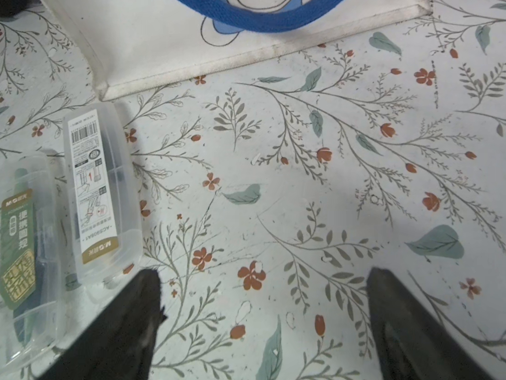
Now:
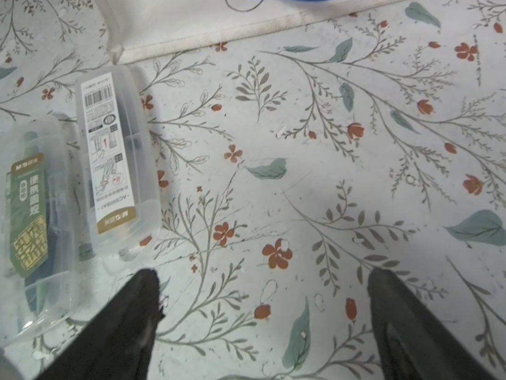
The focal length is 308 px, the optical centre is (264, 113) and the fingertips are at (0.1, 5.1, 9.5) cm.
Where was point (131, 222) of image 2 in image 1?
[114, 251]
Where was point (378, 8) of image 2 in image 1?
[345, 39]
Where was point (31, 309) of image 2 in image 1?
[19, 339]
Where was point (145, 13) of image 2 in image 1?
[127, 51]
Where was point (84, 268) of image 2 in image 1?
[70, 298]
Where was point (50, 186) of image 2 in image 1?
[38, 220]
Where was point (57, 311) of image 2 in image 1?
[44, 340]
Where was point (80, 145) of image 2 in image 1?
[67, 179]
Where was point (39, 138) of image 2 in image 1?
[28, 174]
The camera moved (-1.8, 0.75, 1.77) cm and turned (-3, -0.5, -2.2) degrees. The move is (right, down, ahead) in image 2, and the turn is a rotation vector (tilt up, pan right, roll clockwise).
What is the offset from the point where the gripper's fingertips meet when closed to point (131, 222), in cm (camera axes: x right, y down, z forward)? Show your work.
Match in image 1: (114, 251)
Lens distortion: small
With the camera's turn undone = (114, 251) rotated by (3, 0.5, 2.2) degrees = (116, 226)
Parallax in x = 116 - 131 = -15 px
Pixels from centre = 116 - 264 = -148 px
Depth = (focal length × move right - pixels from centre × move ahead) / parallax = (308 × (-1.8) - (-148) × 1.77) / (-15) = (-554.4 - (-261.96)) / (-15) = -292.44 / (-15) = 19.5 cm
Right of the camera ≈ -8.5 cm
Down from the camera ≈ 6.4 cm
Offset = (right, down, depth) - fingertips = (-8.5, 6.4, 19.5) - (0.1, 5.1, 9.5) = (-8.6, 1.3, 10.0) cm
If I closed now, would that point be between the fingertips? no
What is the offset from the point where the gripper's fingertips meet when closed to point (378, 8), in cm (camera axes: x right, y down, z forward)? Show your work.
Match in image 1: (345, 39)
Lens distortion: small
With the camera's turn undone = (345, 39) rotated by (3, 0.5, 2.2) degrees = (352, 25)
Parallax in x = 352 - 378 = -26 px
Pixels from centre = 352 - 264 = 88 px
Depth = (focal length × move right - pixels from centre × move ahead) / parallax = (308 × (-1.8) - 88 × 1.77) / (-26) = (-554.4 - 155.76) / (-26) = -710.16 / (-26) = 27.3 cm
Right of the camera ≈ 10.2 cm
Down from the camera ≈ -8.7 cm
Offset = (right, down, depth) - fingertips = (10.2, -8.7, 27.3) - (0.1, 5.1, 9.5) = (10.1, -13.8, 17.8) cm
If I closed now, would that point be between the fingertips? no
